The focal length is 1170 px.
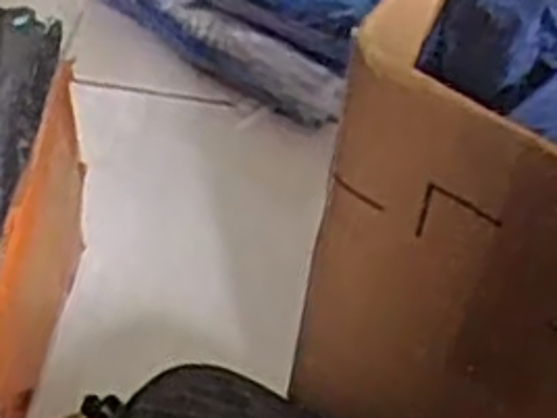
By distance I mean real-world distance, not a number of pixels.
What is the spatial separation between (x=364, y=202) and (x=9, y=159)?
7.08 inches

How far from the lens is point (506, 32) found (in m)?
0.536

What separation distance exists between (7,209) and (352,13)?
1.254 ft

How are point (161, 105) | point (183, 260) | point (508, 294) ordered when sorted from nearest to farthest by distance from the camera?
point (508, 294), point (183, 260), point (161, 105)

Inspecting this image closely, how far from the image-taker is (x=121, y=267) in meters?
0.806

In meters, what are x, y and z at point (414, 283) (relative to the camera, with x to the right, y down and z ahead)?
(0.061, 0.033, 0.529)

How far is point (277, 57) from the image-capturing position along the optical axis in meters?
0.904

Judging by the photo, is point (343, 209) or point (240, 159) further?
point (240, 159)

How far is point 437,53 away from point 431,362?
144 millimetres

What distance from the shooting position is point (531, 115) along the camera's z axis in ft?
1.797

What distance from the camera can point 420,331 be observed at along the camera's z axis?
54.0 centimetres

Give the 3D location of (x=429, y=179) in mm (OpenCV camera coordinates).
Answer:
(63, -12, 490)

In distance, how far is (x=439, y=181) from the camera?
0.487 m

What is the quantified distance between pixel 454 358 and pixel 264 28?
43.3cm

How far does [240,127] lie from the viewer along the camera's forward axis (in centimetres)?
91.5

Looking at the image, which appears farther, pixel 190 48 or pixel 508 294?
pixel 190 48

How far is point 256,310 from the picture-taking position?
31.68 inches

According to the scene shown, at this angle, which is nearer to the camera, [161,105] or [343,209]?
[343,209]

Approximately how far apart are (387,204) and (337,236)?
0.135 feet

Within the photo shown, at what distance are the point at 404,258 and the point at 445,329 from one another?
0.122 feet

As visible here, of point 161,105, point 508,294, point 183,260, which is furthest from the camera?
point 161,105

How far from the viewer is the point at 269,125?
0.909 metres

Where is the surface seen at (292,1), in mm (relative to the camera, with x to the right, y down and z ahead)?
(10, -160, 891)
